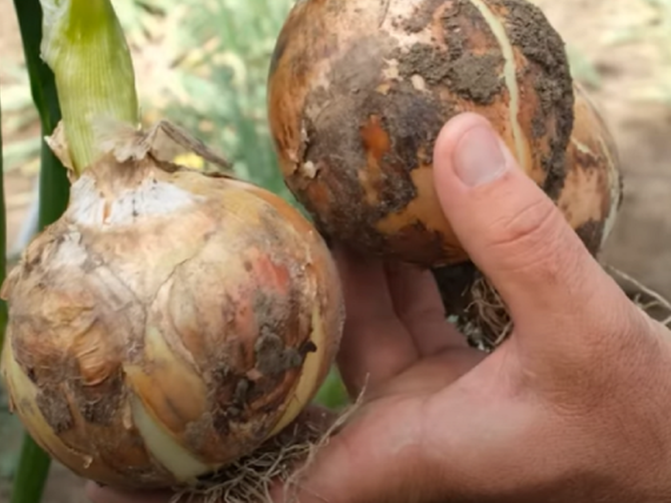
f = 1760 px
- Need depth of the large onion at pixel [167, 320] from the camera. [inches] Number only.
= 18.2
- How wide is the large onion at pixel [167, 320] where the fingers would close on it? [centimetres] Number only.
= 9.3
